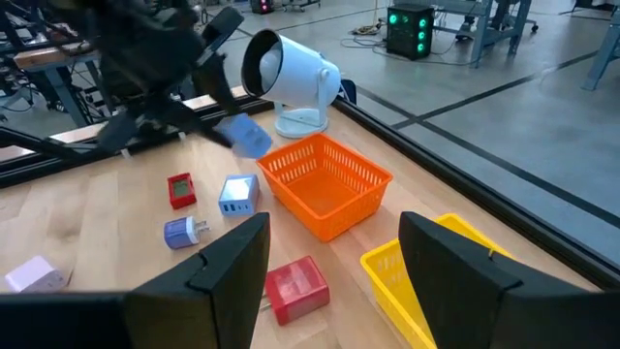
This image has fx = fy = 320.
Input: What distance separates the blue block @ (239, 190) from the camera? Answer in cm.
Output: Maybe 42.8 centimeters.
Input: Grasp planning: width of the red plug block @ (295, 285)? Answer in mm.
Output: It measures about 54 millimeters.
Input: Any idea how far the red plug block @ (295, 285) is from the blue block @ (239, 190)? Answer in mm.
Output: Estimated: 172 millimeters.
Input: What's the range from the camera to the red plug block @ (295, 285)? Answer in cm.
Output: The camera is 30.2 centimeters from the red plug block @ (295, 285).
